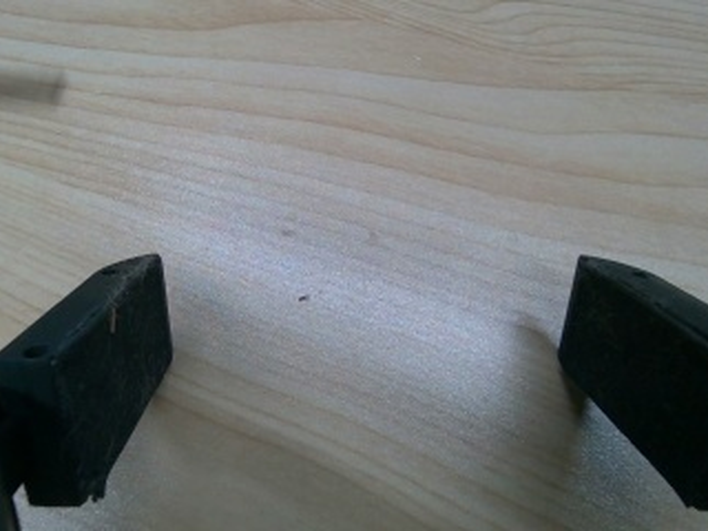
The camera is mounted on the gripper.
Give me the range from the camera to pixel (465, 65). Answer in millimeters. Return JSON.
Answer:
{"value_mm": 142}
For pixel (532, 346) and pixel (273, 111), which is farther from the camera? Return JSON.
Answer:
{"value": "pixel (273, 111)"}
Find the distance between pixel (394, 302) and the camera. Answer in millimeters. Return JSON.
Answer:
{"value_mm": 107}
